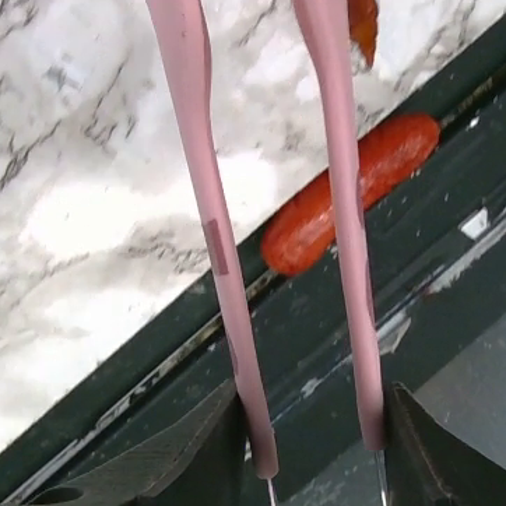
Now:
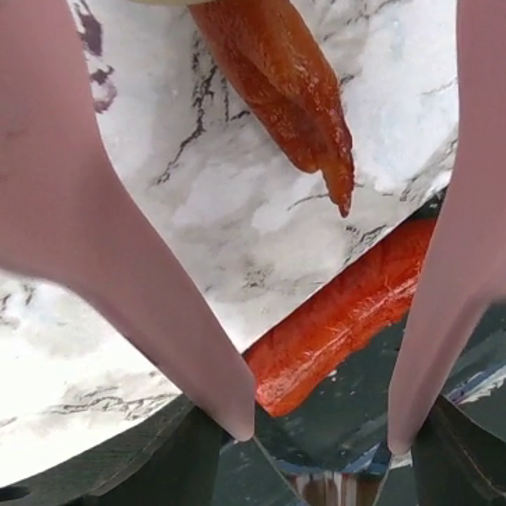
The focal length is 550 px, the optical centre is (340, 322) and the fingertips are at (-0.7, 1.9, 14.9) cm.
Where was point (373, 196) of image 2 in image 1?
[377, 83]
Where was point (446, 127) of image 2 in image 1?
[426, 35]
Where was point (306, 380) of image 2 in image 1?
[324, 235]
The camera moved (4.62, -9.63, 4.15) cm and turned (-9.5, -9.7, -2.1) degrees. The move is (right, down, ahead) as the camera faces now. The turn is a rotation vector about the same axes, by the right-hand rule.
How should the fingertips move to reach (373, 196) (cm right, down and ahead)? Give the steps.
Match in image 1: (377, 83)
Lens distortion: small
With the camera's turn undone = (377, 83) rotated by (9.5, 9.7, 2.1) degrees = (493, -41)
Shift in y = -41 − 196 = -237 px
Pixels from centre = -41 − 322 = -363 px
Depth = (focal length × move down − pixels from centre × move ahead) / shift = (550 × (-9.63) − (-363) × 4.15) / (-237) = (-5296.5 − (-1506.45)) / (-237) = -3790.05 / (-237) = 16.0 cm
Right of the camera = (x − centre x) × depth / focal length = (373 − 340) × 16.0 / 550 = 1.0 cm
Down from the camera = (y − centre y) × depth / focal length = (196 − 322) × 16.0 / 550 = -3.7 cm
Offset = (right, down, depth) − fingertips = (1.0, -3.7, 16.0) − (-0.7, 1.9, 14.9) = (1.7, -5.6, 1.1) cm
Between the fingers? no
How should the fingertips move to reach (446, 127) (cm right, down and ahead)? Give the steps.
Match in image 1: (426, 35)
Lens distortion: small
With the camera's turn undone = (426, 35) rotated by (9.5, 9.7, 2.1) degrees = (555, -105)
Shift in y = -105 − 127 = -232 px
Pixels from centre = -105 − 322 = -427 px
Depth = (focal length × move down − pixels from centre × move ahead) / shift = (550 × (-9.63) − (-427) × 4.15) / (-232) = (-5296.5 − (-1772.05)) / (-232) = -3524.45 / (-232) = 15.2 cm
Right of the camera = (x − centre x) × depth / focal length = (446 − 340) × 15.2 / 550 = 2.9 cm
Down from the camera = (y − centre y) × depth / focal length = (127 − 322) × 15.2 / 550 = -5.4 cm
Offset = (right, down, depth) − fingertips = (2.9, -5.4, 15.2) − (-0.7, 1.9, 14.9) = (3.6, -7.3, 0.3) cm
Between the fingers? no
